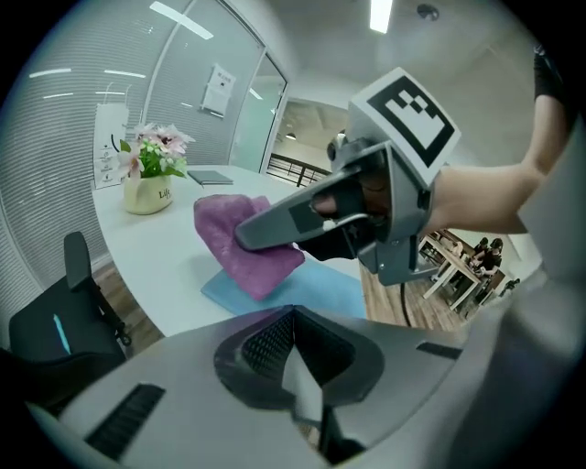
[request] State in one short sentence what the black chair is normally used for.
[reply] It is used for sitting on.
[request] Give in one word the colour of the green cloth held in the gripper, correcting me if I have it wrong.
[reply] Purple
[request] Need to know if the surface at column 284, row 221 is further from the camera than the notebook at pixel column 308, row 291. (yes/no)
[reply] No
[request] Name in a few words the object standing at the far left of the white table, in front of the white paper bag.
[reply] A pot of flowers
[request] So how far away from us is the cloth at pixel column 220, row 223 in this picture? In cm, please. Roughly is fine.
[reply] 13 centimeters
